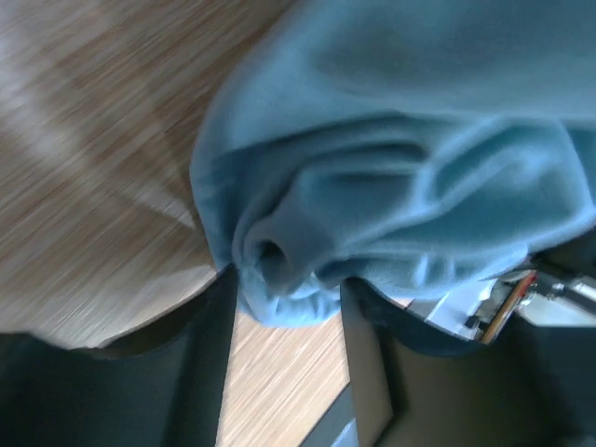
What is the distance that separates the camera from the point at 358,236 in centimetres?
13.3

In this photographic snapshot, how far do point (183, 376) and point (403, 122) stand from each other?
0.342 ft

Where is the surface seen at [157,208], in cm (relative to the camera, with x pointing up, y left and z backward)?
(0.6, 4.5, -11.7)

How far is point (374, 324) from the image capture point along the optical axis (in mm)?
87

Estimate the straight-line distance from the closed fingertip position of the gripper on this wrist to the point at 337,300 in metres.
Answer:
0.047

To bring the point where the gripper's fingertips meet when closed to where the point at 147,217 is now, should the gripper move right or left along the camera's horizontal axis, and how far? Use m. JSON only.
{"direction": "left", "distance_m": 0.045}

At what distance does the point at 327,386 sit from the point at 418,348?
0.322m

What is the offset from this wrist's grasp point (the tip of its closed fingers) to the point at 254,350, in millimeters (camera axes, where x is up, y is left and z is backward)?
(-54, 22, -61)

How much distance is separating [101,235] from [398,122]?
0.102m

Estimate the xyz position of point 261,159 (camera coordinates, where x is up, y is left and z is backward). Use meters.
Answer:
(0.023, 0.013, -0.130)

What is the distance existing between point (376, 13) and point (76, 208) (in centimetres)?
10.3

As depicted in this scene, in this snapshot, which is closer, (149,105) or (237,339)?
(149,105)

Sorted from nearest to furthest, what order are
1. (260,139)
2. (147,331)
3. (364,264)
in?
1. (147,331)
2. (260,139)
3. (364,264)

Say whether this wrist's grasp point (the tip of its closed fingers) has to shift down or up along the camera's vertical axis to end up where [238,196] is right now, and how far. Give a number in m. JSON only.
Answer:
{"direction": "up", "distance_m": 0.029}

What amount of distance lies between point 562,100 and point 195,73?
4.79 inches

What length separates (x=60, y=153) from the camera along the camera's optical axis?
89 millimetres

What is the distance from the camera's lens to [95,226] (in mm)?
104

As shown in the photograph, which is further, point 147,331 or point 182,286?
point 182,286

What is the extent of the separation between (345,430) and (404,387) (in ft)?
1.650

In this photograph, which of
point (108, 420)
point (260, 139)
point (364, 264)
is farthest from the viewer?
point (364, 264)

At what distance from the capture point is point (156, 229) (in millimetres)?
121

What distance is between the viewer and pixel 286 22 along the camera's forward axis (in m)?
0.109

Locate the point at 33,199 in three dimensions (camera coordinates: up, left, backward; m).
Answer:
(0.006, 0.065, -0.089)

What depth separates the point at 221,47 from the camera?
0.349 feet

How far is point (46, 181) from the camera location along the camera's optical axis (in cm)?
8.9

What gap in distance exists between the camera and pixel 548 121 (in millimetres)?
133
